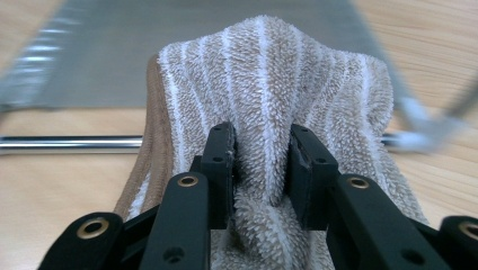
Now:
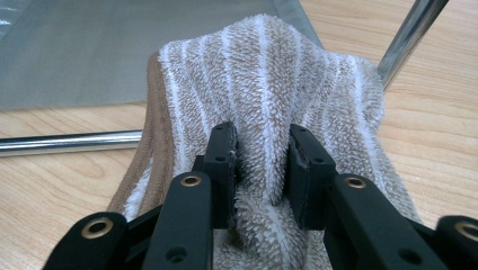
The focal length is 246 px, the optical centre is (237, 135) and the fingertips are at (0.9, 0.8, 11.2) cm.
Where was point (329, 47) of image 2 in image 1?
[391, 59]
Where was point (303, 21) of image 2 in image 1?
[360, 30]
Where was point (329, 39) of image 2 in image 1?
[392, 51]
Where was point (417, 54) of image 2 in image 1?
out of view
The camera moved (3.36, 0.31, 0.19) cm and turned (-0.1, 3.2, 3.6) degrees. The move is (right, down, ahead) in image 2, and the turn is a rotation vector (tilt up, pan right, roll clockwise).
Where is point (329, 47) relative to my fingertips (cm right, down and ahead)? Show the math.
In image 1: (391, 59)
Lens distortion: small
With the camera's turn undone = (391, 59) rotated by (0.1, -3.2, -3.6) degrees = (368, 52)
Shift in x = 368 - 329 = 39 px
Pixels from centre = 368 - 237 = 131 px
Depth = (focal length * move right - pixels from centre * move ahead) / shift = (246 * 3.36 - 131 * 0.19) / 39 = (826.56 - 24.89) / 39 = 801.67 / 39 = 20.6 cm
Right of the camera ~ 7.8 cm
Down from the camera ~ -7.5 cm
From the fingertips = (right, down, depth) - fingertips = (7.8, -7.5, 20.6) - (0.9, 0.8, 11.2) = (6.9, -8.3, 9.4) cm
Between the fingers? no
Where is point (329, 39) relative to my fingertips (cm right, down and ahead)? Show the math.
In image 1: (392, 51)
Lens distortion: small
With the camera's turn undone = (392, 51) rotated by (0.1, -3.2, -3.6) degrees = (368, 44)
Shift in x = 368 - 329 = 39 px
Pixels from centre = 368 - 237 = 131 px
Depth = (focal length * move right - pixels from centre * move ahead) / shift = (246 * 3.36 - 131 * 0.19) / 39 = (826.56 - 24.89) / 39 = 801.67 / 39 = 20.6 cm
Right of the camera = (x - centre x) * depth / focal length = (329 - 237) * 20.6 / 246 = 7.7 cm
Down from the camera = (y - centre y) * depth / focal length = (39 - 135) * 20.6 / 246 = -8.0 cm
From the fingertips = (right, down, depth) - fingertips = (7.7, -8.0, 20.6) - (0.9, 0.8, 11.2) = (6.8, -8.8, 9.4) cm
Between the fingers? no
